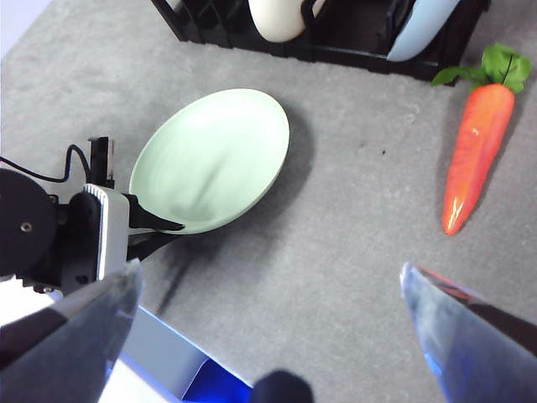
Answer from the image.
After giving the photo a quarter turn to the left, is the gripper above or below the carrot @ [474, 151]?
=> Below
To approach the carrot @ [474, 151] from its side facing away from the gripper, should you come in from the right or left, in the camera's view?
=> Right
